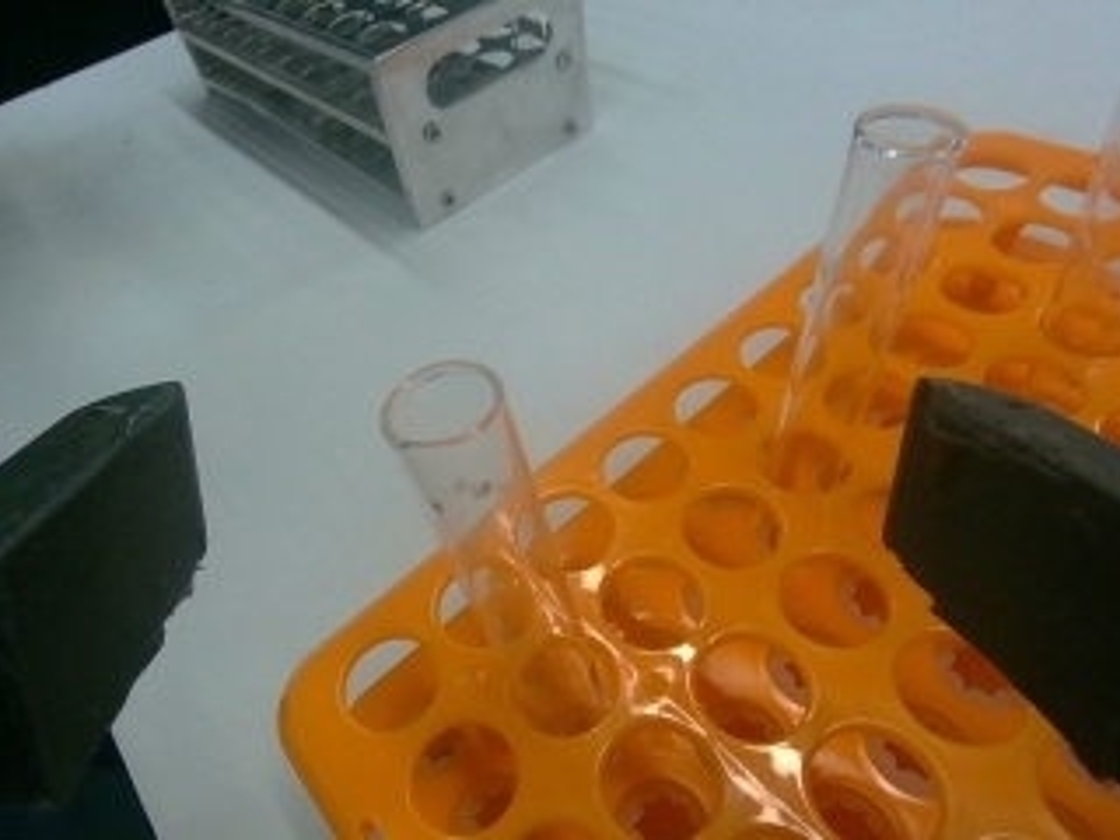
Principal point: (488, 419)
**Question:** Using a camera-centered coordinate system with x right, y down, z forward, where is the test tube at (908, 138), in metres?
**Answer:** (0.060, -0.040, 0.108)

